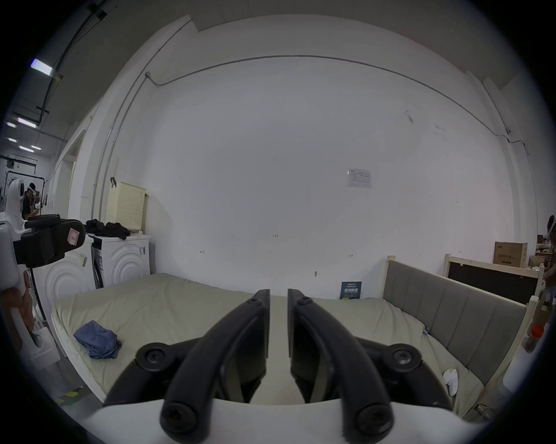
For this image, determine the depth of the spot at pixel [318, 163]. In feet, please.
It's 4.2 ft away.

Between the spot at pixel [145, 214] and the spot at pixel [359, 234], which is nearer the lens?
It's the spot at pixel [359, 234].

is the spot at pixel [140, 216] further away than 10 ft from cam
No.

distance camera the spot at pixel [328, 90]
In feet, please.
It's roughly 4.2 ft from the lens.

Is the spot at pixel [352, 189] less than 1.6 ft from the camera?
No.

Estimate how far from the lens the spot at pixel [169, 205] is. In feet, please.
I'd say 4.7 ft.

